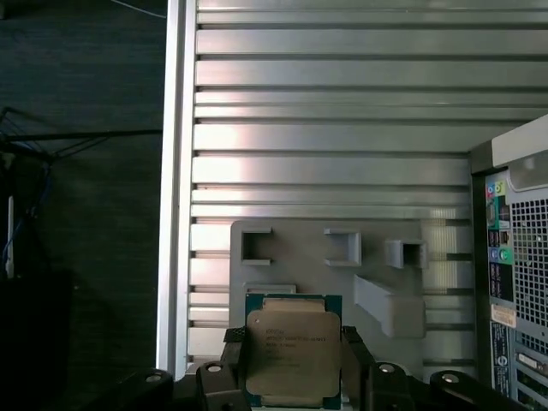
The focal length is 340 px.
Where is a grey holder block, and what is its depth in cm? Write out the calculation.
Location: (400, 314)
Edges: (381, 330), (393, 293)
Size in pixels = sqrt((393 - 381)^2 + (330 - 293)^2) = 39 px
Actual size: about 2.9 cm
Depth = focal length * actual size / size in pixels = 340 * 2.9 / 39 = 25.3 cm
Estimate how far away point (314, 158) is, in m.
0.40
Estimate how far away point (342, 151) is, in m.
0.40
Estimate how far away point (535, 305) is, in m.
0.30
